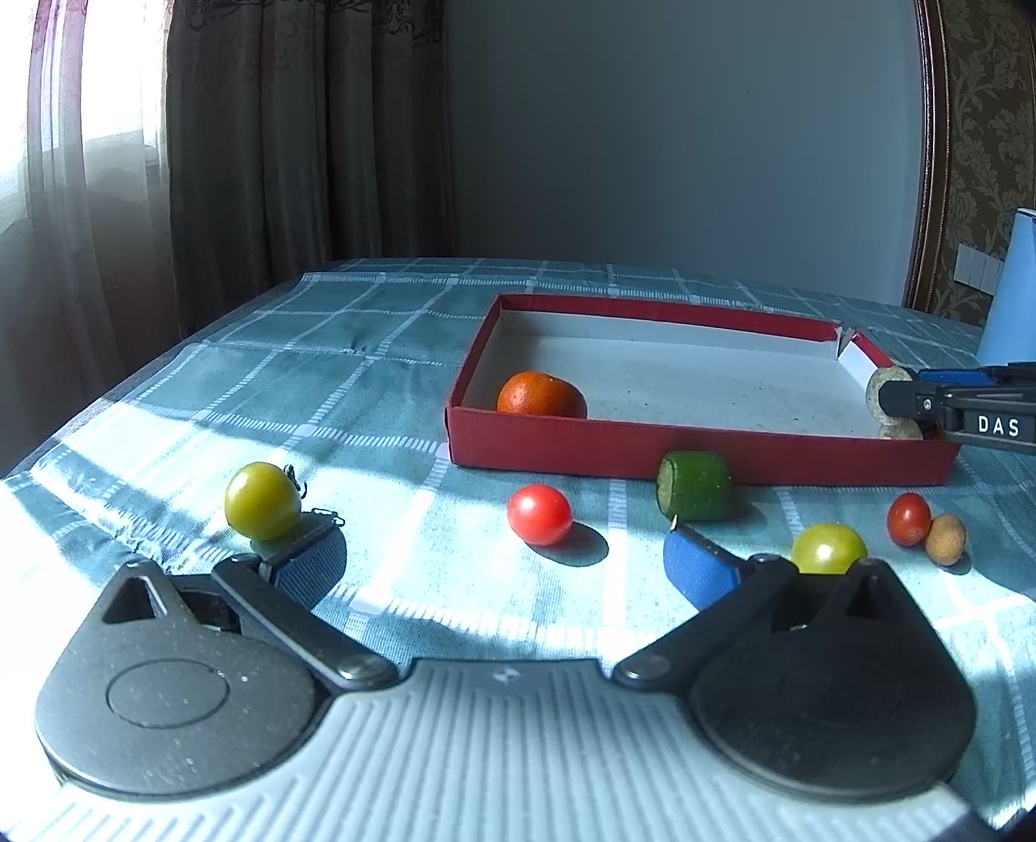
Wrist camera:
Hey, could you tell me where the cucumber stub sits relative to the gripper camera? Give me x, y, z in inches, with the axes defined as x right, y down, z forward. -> (3.2, 1.3, 7.8)
